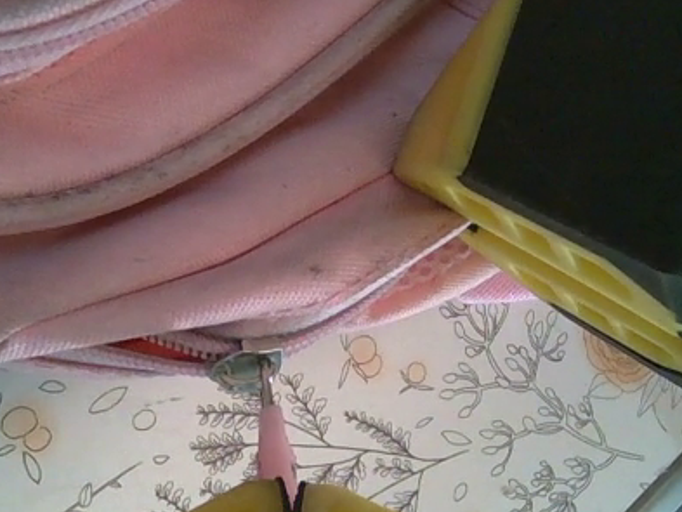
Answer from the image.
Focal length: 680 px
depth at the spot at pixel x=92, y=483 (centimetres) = 17.2
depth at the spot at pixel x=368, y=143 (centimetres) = 12.1
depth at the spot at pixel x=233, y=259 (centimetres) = 11.5
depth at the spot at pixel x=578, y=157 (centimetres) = 9.0
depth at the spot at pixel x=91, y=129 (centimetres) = 10.6
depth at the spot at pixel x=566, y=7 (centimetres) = 10.0
